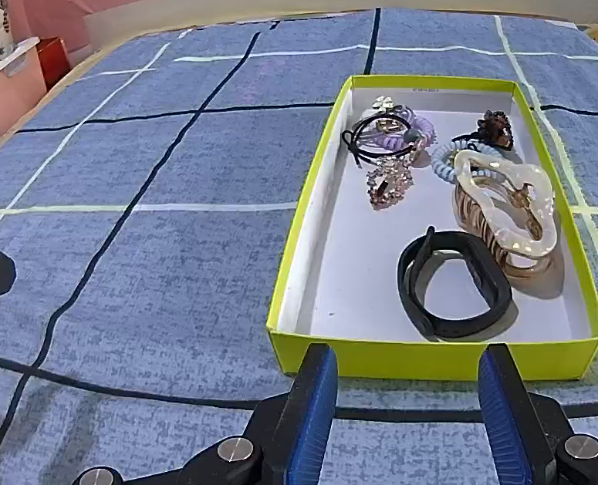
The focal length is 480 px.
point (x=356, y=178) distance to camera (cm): 33.1
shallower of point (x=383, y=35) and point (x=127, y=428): point (x=127, y=428)
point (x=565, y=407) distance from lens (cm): 17.7
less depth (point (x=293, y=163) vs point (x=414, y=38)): point (x=293, y=163)
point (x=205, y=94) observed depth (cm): 49.4
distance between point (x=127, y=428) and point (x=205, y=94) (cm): 38.0
